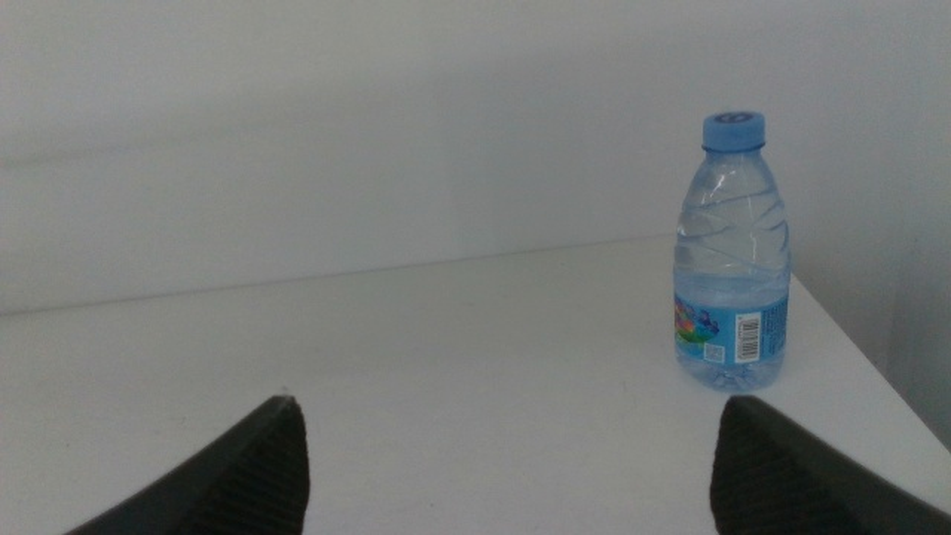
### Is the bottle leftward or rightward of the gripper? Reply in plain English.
The bottle? right.

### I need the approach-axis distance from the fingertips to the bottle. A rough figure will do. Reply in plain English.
Something like 257 mm.

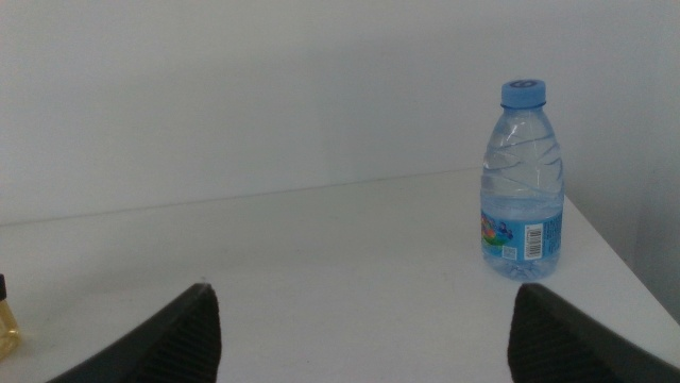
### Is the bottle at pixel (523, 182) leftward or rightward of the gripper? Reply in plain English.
The bottle at pixel (523, 182)? right.

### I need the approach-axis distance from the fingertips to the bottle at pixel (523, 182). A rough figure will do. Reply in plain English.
Something like 256 mm.

